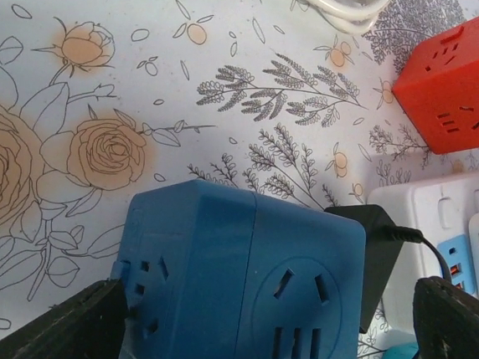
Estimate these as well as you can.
Lateral alignment with the black plug @ (383, 234): which direction should the gripper move? right
In a straight line, is the white power strip @ (433, 205) more than 10 cm from where the gripper's fingertips are? Yes.
